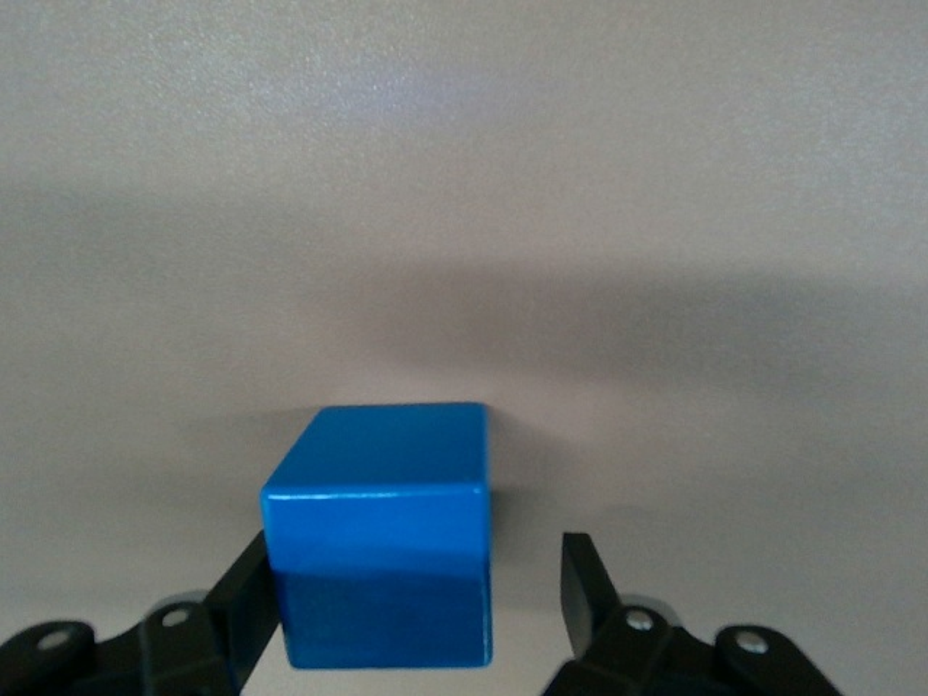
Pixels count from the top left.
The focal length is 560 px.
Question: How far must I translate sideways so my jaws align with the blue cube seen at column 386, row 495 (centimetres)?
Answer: 0.7 to the left

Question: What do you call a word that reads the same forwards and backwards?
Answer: A palindrome.

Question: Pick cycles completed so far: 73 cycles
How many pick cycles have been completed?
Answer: 73 pick cycles have been completed so far.

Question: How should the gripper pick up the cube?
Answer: Center on it, then close gently.

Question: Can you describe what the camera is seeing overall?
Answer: A shiny blue cube sits on a plain, light greyish surface between two black gripper fingers. The left finger is right up against the cube, while there is a gap on the right side. Soft shadows fall across the surface.

